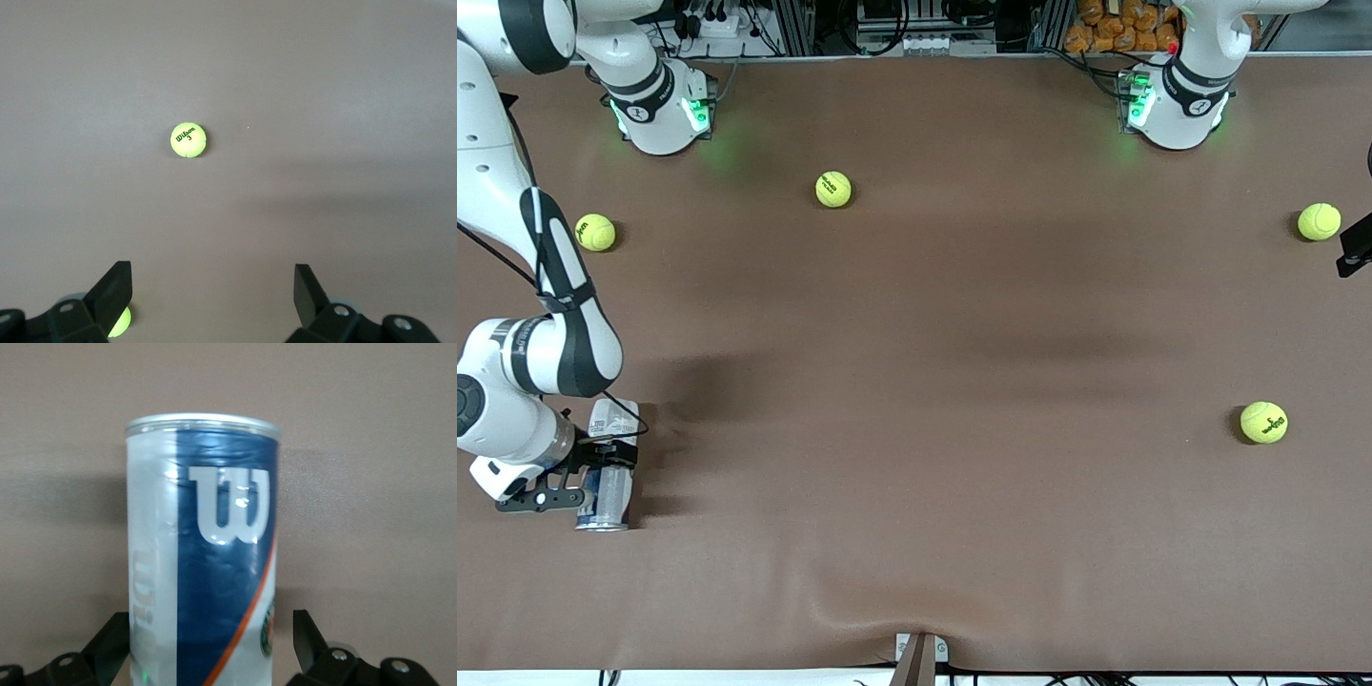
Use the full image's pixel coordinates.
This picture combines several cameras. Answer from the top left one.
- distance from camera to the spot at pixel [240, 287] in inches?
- Around 24.5 inches.
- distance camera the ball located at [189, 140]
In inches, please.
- Roughly 20.4 inches from the viewpoint.
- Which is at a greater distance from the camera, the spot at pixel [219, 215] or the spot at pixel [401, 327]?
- It's the spot at pixel [219, 215].
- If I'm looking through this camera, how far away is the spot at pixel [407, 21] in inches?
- It's about 21.7 inches away.
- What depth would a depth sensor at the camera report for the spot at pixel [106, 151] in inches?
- Maybe 22.9 inches.
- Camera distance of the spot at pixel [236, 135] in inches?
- That's 22.8 inches.
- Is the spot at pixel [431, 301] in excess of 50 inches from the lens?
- no
